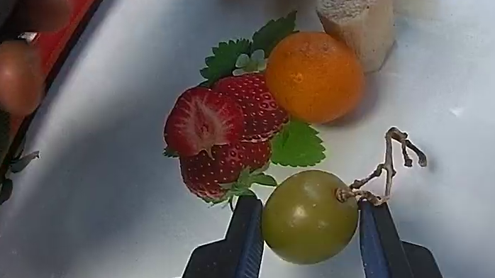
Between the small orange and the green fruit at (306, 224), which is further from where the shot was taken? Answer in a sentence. In this photo, of the green fruit at (306, 224) and the small orange, the more distant one is the small orange.
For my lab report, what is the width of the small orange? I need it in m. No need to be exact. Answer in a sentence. The true width of the small orange is 0.04 m.
